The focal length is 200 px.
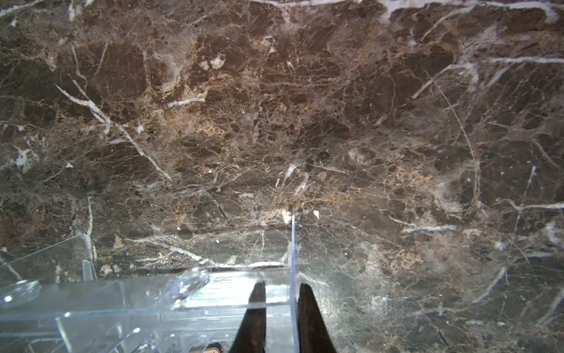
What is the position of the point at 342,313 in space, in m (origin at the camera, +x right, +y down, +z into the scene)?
(0.065, 0.126, 0.204)

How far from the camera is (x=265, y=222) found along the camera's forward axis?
208 mm

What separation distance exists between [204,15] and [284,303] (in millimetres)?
282

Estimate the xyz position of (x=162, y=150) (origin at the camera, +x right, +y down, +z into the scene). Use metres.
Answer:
(-0.128, -0.032, 0.216)

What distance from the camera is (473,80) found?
0.178 meters

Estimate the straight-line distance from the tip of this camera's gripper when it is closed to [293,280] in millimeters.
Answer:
94

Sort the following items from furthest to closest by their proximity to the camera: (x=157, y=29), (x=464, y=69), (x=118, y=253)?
1. (x=118, y=253)
2. (x=157, y=29)
3. (x=464, y=69)

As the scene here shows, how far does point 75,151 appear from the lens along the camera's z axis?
0.229 m

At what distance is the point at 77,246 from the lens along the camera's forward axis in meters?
0.236

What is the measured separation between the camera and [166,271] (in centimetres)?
22.4

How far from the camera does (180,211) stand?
218mm

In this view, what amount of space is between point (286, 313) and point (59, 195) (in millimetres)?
291

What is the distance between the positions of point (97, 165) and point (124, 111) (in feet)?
0.222

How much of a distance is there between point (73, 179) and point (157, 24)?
0.624 feet

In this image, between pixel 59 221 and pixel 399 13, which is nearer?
pixel 399 13

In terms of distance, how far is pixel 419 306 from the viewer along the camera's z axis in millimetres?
194

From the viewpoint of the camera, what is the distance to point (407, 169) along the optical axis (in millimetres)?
189

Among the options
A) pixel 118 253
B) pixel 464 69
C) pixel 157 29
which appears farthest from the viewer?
pixel 118 253

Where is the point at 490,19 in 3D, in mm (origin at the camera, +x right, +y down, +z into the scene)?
(185, -133, 173)

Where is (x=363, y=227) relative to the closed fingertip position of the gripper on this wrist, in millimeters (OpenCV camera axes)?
(83, -8, 101)

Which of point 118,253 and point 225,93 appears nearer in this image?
point 225,93

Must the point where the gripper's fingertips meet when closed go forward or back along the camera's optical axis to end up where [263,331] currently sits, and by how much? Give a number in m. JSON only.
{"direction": "back", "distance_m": 0.029}

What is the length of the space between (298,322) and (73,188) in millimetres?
300

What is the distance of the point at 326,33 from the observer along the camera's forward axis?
0.190m

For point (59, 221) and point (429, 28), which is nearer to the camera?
point (429, 28)

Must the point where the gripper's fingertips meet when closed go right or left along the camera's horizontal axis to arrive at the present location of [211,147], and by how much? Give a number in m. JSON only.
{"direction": "left", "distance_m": 0.073}
